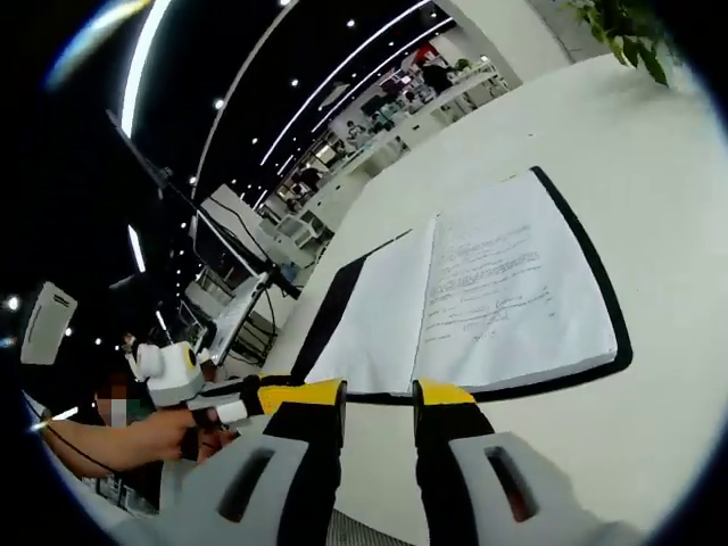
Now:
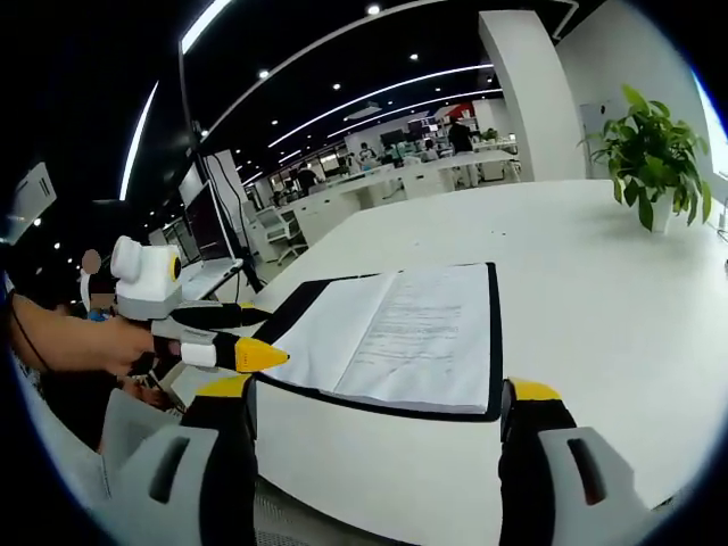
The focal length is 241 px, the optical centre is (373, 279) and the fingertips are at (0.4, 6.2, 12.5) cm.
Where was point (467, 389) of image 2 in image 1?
[588, 332]
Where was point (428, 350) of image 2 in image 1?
[513, 295]
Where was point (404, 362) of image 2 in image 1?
[488, 321]
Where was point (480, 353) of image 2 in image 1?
[582, 276]
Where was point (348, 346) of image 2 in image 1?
[410, 324]
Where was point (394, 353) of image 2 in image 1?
[470, 313]
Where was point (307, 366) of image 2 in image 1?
[367, 366]
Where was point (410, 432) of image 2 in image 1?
[527, 419]
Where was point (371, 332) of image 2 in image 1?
[432, 297]
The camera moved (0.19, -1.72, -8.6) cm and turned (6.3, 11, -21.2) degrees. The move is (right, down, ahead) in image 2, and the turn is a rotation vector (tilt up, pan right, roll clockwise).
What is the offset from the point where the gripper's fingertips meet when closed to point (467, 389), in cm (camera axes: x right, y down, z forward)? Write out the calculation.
Match in image 1: (588, 332)
Lens distortion: too large to triangulate
Estimated depth ≈ 22.0 cm
Right of the camera ≈ 9.8 cm
Down from the camera ≈ 11.6 cm
From the fingertips = (right, down, depth) - fingertips = (9.8, 11.6, 22.0) - (0.4, 6.2, 12.5) = (9.4, 5.4, 9.5) cm
Between the fingers? no
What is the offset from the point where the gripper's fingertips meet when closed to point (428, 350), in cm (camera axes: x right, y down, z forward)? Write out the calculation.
Match in image 1: (513, 295)
Lens distortion: too large to triangulate
Estimated depth ≈ 29.1 cm
Right of the camera ≈ 7.0 cm
Down from the camera ≈ 9.1 cm
From the fingertips = (right, down, depth) - fingertips = (7.0, 9.1, 29.1) - (0.4, 6.2, 12.5) = (6.6, 2.9, 16.6) cm
Between the fingers? no
